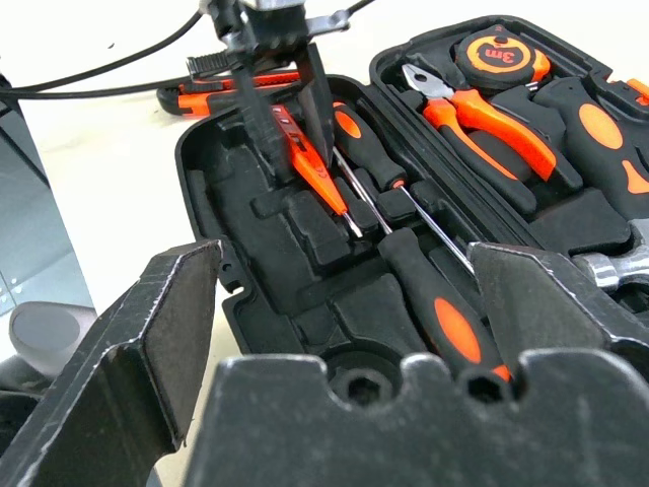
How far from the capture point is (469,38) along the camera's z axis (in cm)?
29.4

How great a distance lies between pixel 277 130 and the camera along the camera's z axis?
0.23 metres

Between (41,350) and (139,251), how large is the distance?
175mm

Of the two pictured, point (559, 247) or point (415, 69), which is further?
point (415, 69)

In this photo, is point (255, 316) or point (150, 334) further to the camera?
point (255, 316)

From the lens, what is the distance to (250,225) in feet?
0.78

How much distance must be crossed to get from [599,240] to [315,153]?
16.0 cm

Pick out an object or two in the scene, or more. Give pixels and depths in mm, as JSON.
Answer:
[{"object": "tape measure", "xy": [499, 52], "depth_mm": 281}]

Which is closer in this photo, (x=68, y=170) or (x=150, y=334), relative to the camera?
(x=150, y=334)

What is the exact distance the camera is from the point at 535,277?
0.07m

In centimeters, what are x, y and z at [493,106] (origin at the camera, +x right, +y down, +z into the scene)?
(11.1, -8.7, 25.8)

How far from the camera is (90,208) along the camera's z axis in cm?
27.1

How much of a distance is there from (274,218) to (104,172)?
14.1cm

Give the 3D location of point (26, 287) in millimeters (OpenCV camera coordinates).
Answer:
(-812, 130, 1099)

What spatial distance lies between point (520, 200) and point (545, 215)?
1.4 cm

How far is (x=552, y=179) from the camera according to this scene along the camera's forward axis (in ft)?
0.74

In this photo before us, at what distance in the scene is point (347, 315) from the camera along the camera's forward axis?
19.3cm

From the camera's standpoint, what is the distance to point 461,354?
6.85 inches
